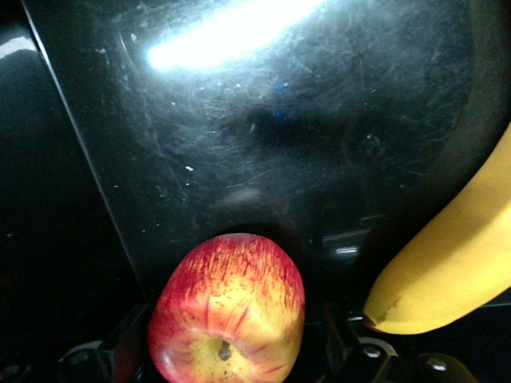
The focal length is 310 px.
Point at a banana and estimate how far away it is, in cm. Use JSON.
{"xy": [453, 267], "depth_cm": 13.4}
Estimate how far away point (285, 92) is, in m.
0.147
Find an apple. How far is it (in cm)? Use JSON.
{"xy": [226, 323], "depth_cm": 11.7}
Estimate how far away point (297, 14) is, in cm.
13.5
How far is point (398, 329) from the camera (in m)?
0.153
